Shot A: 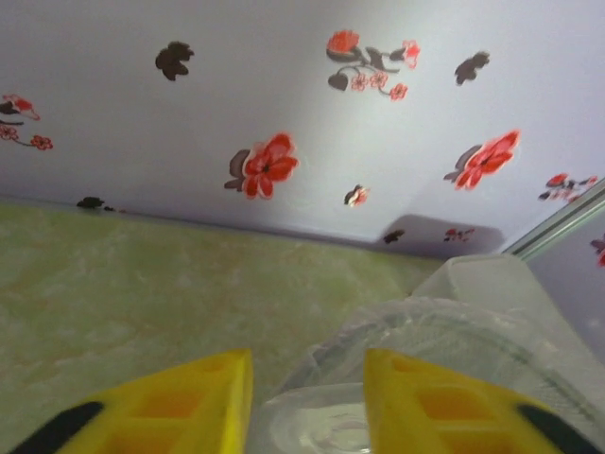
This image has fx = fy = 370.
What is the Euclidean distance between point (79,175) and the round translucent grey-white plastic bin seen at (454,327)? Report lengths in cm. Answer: 44.9
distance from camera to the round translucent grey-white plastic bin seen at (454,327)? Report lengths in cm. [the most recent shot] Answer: 20.0
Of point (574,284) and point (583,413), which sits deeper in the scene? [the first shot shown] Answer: point (574,284)
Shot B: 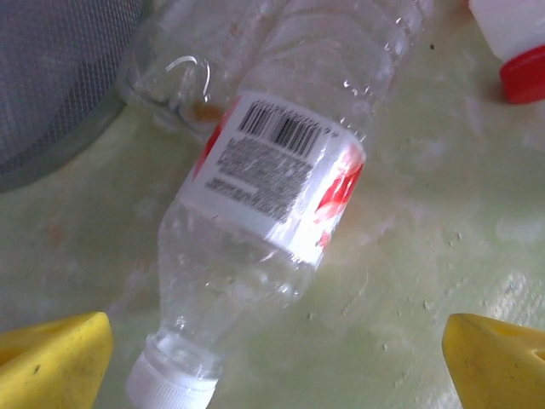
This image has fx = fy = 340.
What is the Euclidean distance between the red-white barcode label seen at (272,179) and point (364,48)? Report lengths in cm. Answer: 6.3
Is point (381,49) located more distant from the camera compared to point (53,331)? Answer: yes
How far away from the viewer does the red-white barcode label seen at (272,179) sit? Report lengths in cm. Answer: 11.5
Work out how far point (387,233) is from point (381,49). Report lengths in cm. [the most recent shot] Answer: 8.5
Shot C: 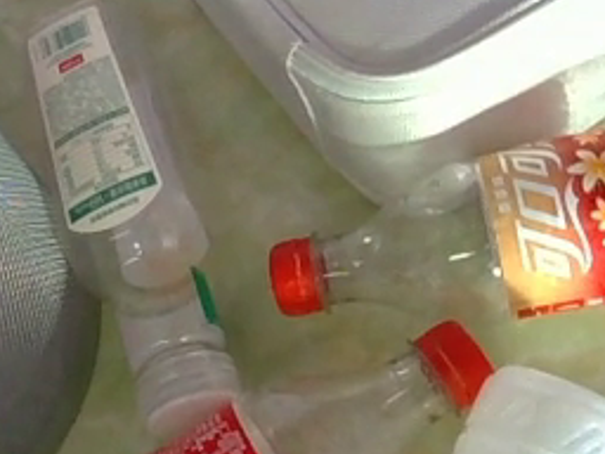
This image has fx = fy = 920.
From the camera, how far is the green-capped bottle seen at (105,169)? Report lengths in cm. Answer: 37.9
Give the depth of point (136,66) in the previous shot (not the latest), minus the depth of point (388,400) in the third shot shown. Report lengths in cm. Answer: -18.6
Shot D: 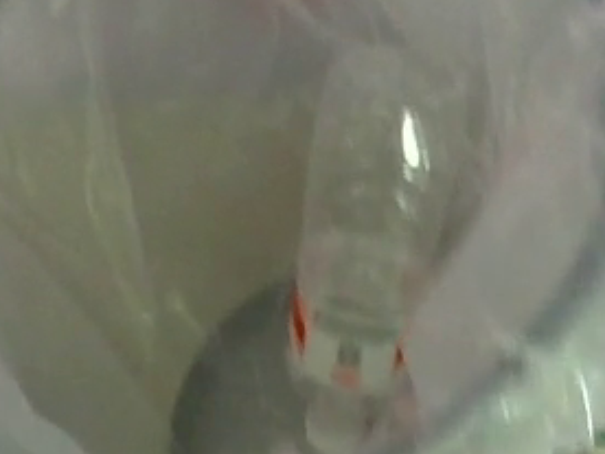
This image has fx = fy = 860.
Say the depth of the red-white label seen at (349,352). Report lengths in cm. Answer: 40.1
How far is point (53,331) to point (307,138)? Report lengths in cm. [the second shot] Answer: 9.3
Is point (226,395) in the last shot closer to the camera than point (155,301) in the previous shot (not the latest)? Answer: no
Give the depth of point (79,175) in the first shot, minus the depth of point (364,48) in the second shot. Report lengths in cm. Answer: 32.2
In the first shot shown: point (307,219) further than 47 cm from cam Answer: yes
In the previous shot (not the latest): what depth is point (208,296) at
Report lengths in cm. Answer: 37.3
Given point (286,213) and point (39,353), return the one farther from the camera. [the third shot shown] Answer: point (286,213)
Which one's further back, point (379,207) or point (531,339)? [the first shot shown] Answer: point (379,207)
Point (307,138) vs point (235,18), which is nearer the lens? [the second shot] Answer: point (307,138)
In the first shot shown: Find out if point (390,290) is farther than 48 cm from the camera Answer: yes
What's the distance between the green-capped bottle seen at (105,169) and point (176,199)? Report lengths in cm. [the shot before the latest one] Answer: 3.2
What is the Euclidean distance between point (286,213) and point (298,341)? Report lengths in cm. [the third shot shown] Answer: 6.3
